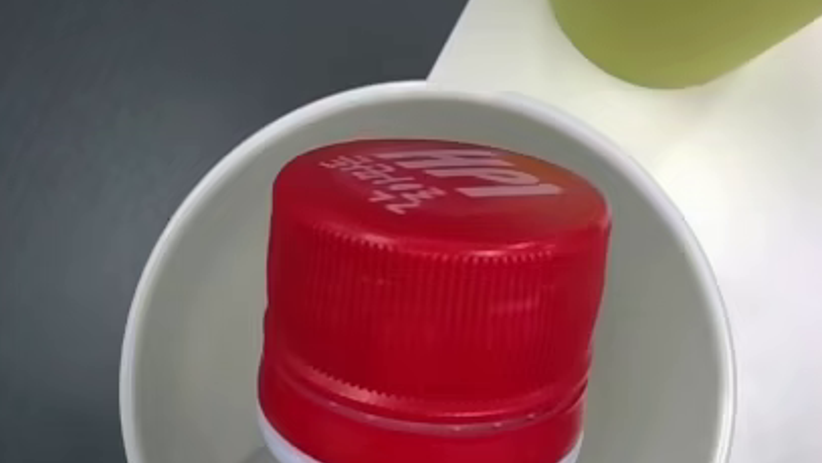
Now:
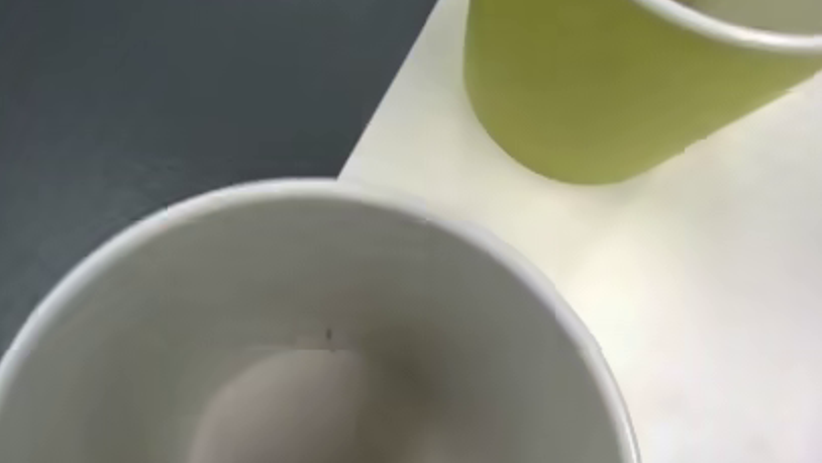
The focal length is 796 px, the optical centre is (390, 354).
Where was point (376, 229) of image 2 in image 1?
[476, 129]
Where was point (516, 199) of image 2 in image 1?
[599, 104]
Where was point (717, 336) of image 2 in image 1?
[807, 235]
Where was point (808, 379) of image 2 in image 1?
out of view
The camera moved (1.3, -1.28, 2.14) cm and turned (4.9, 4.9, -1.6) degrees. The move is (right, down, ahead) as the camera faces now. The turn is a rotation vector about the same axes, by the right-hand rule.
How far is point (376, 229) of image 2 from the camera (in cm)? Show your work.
Match in image 1: (476, 129)
Lens distortion: small
Without the rotation = (476, 129) rotated by (-4.9, -4.9, 1.6) degrees = (412, 204)
Shift in x = 412 − 376 = 36 px
Pixels from centre = 412 − 390 = 22 px
Depth = (focal length × move right − pixels from centre × move ahead) ÷ shift = (796 × 1.3 − 22 × 2.14) ÷ 36 = (1034.8 − 47.08) ÷ 36 = 987.72 ÷ 36 = 27.4 cm
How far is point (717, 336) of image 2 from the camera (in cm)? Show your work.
Match in image 1: (807, 235)
Lens distortion: small
Without the rotation = (807, 235) rotated by (-4.9, -4.9, 1.6) degrees = (723, 317)
Shift in y = 317 − 336 = -19 px
Pixels from centre = 317 − 354 = -37 px
Depth = (focal length × move down − pixels from centre × move ahead) ÷ shift = (796 × (-1.28) − (-37) × 2.14) ÷ (-19) = (-1018.88 − (-79.18)) ÷ (-19) = -939.7 ÷ (-19) = 49.5 cm
